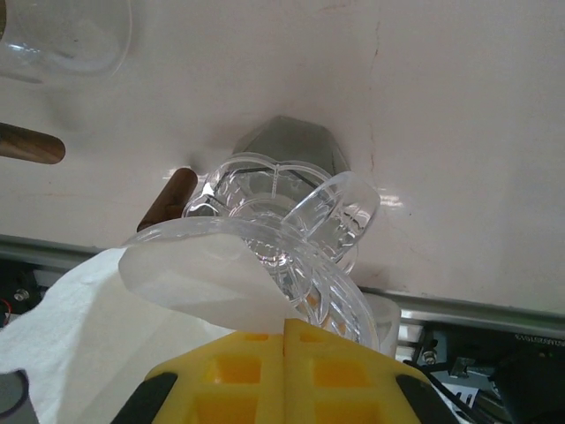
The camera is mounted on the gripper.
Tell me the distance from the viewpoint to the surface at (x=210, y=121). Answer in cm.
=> ~26.9 centimeters
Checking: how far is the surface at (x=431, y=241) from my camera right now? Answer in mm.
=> ~288 millimeters
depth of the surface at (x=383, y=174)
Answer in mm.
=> ~268 millimeters
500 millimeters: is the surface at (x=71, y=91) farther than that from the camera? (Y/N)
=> N
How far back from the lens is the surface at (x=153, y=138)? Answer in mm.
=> ~282 millimeters
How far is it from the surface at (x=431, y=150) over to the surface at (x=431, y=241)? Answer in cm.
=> ~7.9 centimeters
